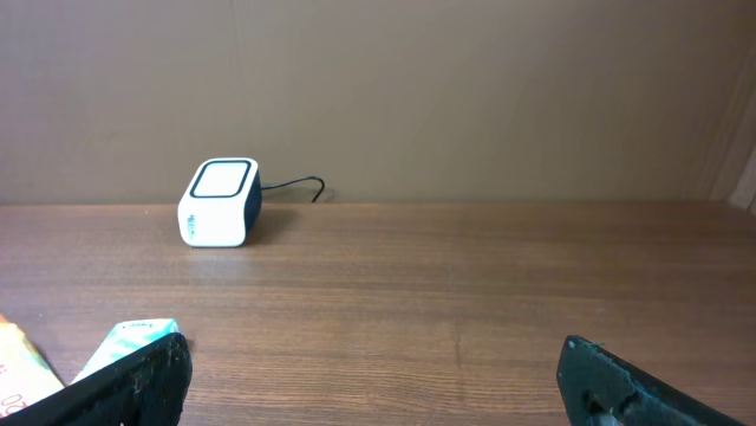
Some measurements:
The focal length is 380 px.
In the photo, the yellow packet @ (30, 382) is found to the left of the gripper.
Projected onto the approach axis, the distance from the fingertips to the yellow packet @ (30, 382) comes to 13.9 centimetres.
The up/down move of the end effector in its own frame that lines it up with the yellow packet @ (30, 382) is 17.1 centimetres down.
